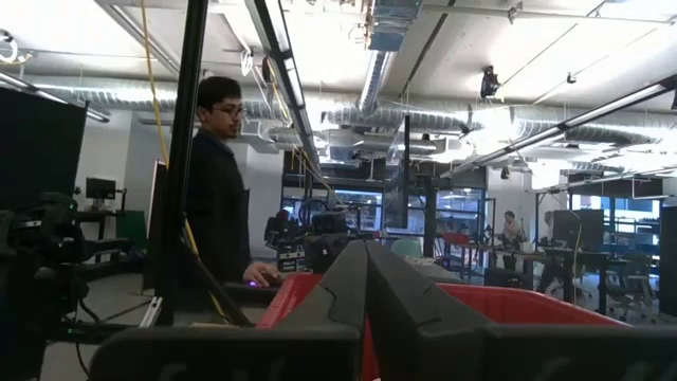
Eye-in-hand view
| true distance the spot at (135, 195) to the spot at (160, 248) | 17.5 feet |
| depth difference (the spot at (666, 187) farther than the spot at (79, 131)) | 9.8 feet |
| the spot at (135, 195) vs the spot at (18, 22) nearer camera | The spot at (18, 22) |
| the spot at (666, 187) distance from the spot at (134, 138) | 27.3 feet |
